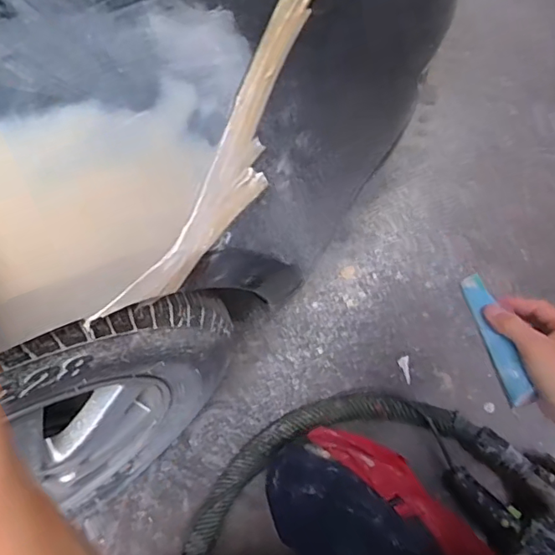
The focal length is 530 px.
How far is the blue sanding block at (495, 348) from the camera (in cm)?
54.9
